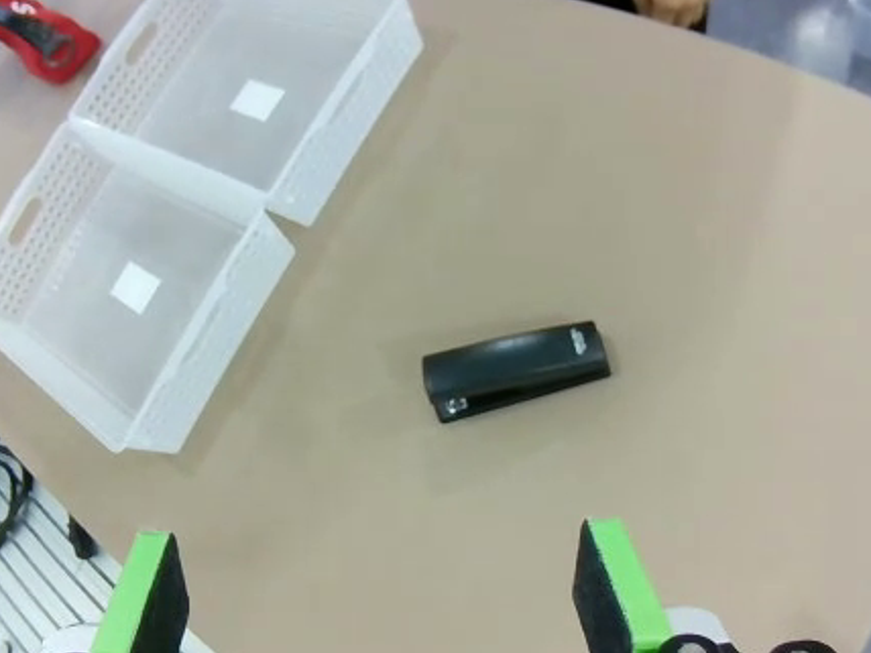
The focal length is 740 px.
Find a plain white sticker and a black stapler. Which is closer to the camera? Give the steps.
Plain white sticker: pixel (257, 100), depth ≈ 66.6 cm
Black stapler: pixel (501, 371), depth ≈ 45.2 cm
Depths: 45.2 < 66.6
Closer: black stapler
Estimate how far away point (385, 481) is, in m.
0.502
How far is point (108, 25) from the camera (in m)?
0.824
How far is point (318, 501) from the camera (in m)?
0.517
